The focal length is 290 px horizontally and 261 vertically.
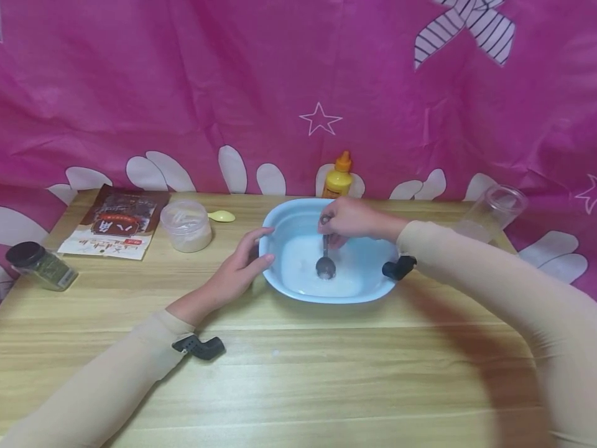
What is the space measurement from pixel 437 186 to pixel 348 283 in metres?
0.352

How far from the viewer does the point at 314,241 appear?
627 mm

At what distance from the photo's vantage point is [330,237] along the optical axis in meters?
0.549

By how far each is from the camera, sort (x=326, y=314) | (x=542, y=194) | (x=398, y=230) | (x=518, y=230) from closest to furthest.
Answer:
(x=398, y=230) < (x=326, y=314) < (x=542, y=194) < (x=518, y=230)

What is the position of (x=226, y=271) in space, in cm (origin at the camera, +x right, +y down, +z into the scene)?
(-11.8, 8.6, 47.4)

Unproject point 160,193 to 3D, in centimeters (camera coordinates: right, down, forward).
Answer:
(-31.8, -7.7, 67.5)

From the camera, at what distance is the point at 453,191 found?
2.355 ft

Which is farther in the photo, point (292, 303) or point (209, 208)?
point (209, 208)

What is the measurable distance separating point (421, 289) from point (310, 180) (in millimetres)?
356

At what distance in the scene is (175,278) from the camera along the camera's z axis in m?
0.549

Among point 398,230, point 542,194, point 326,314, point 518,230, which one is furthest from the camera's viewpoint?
point 518,230

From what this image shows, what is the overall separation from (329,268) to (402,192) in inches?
12.91

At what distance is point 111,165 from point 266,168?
307mm

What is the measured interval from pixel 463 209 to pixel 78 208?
900 millimetres

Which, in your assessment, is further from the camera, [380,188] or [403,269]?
[380,188]

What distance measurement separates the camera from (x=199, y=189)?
69.4 centimetres

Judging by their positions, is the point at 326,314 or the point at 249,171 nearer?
the point at 326,314

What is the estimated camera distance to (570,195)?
51.2cm

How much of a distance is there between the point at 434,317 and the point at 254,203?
1.492 feet

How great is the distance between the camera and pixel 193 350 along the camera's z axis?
43.4 centimetres

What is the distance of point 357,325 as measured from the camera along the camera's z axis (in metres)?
0.521

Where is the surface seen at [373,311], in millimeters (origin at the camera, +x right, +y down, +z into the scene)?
(142, 182, 540)

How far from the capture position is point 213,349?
17.34 inches
